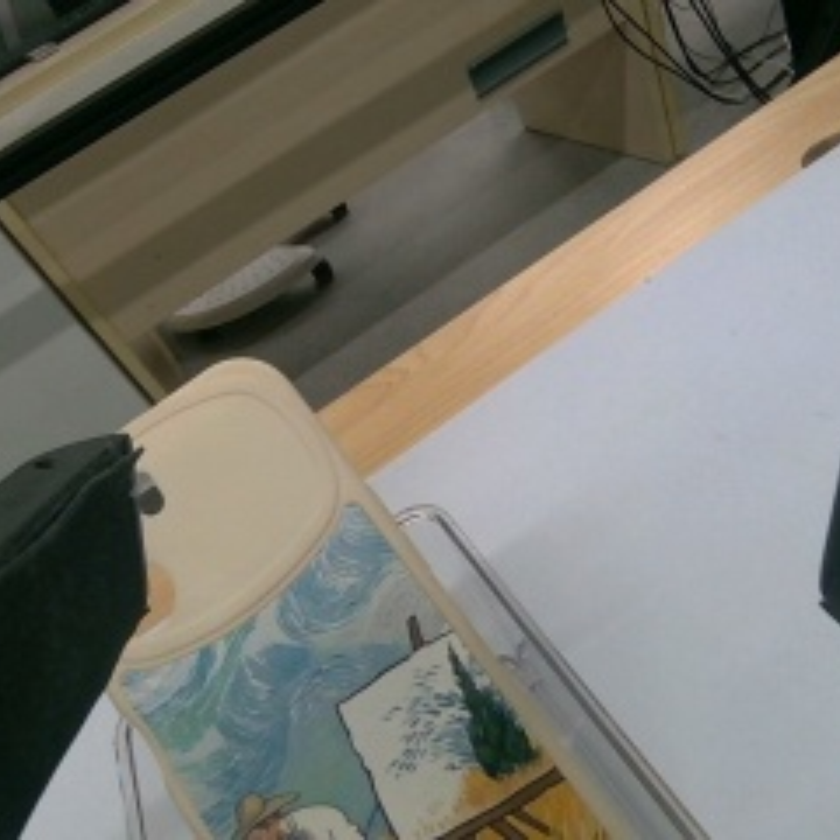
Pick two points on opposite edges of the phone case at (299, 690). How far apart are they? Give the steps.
Physical size ≈ 7.8 cm
Endpoints: (172, 789), (436, 586)
Size in pixels = √((436 - 172)² + (789 - 586)²) = 333 px
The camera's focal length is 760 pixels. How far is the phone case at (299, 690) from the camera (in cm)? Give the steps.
Depth = focal length · physical size / size in pixels = 760 · 7.8 / 333 = 17.8 cm
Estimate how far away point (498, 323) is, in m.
0.412
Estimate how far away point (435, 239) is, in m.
1.813
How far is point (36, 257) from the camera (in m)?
1.190
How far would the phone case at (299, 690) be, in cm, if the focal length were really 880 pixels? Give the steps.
Depth = focal length · physical size / size in pixels = 880 · 7.8 / 333 = 20.6 cm
